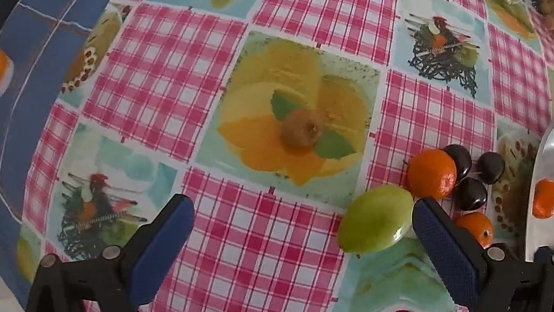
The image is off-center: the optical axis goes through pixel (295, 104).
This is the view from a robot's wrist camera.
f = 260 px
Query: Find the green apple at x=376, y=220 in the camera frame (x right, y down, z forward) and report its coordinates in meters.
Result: [0.043, 0.058, 0.139]
